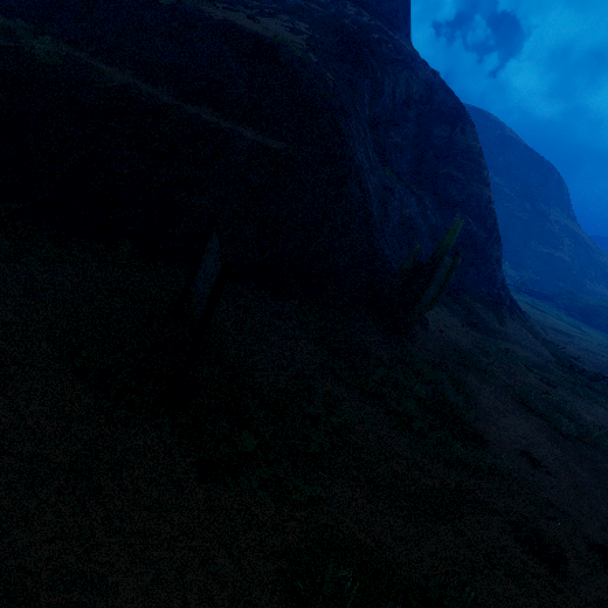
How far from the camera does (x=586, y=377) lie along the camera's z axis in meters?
24.4

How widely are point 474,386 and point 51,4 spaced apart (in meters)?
20.0

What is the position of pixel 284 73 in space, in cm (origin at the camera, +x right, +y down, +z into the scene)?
(-73, -783, 1477)

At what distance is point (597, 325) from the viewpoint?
2868 inches

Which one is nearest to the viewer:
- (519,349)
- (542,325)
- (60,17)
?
(60,17)

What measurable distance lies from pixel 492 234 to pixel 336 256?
20.6 metres

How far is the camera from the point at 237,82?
13.8 m

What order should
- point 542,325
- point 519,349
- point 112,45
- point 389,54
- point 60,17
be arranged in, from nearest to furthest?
point 112,45 < point 60,17 < point 519,349 < point 389,54 < point 542,325

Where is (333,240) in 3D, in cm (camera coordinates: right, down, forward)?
(86, -202, 1382)

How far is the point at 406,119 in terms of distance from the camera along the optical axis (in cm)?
2698

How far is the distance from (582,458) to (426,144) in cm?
2265

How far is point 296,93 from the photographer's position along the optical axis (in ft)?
48.0

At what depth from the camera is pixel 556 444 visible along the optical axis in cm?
1200

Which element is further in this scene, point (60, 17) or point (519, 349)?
point (519, 349)

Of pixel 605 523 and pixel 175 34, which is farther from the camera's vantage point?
pixel 175 34

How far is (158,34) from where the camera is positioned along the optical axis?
1356 cm

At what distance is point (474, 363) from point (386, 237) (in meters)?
6.45

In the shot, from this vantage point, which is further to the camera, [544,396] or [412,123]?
[412,123]

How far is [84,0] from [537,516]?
2061cm

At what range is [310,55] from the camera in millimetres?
17640

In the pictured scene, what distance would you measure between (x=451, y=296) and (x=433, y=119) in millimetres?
12415

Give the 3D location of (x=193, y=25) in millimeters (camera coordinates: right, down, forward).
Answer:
(-3630, -9090, 13956)

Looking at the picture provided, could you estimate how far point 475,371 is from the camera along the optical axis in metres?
14.9
